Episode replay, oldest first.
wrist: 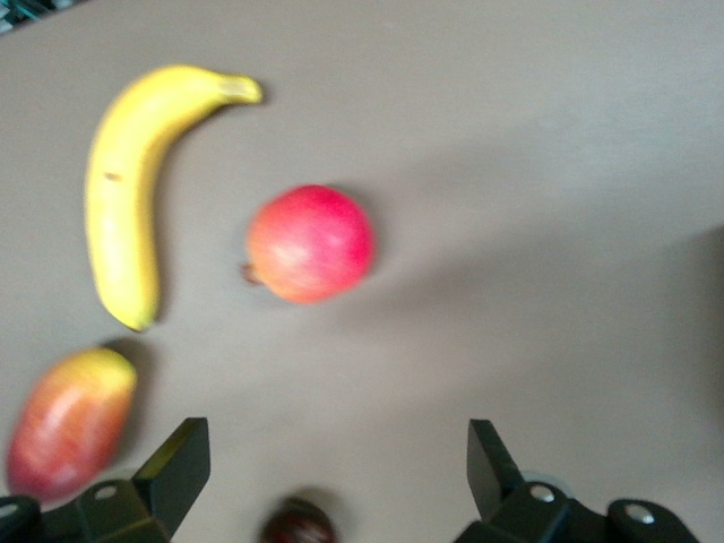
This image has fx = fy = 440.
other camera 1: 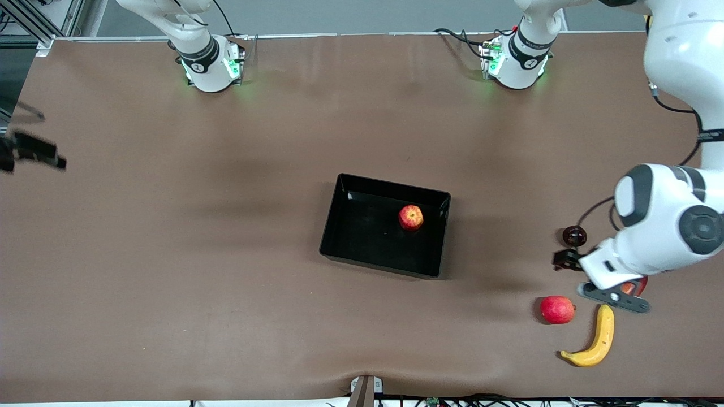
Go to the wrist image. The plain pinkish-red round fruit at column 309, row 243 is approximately 81 mm in width.
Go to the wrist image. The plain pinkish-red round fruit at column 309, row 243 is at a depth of 249 mm.
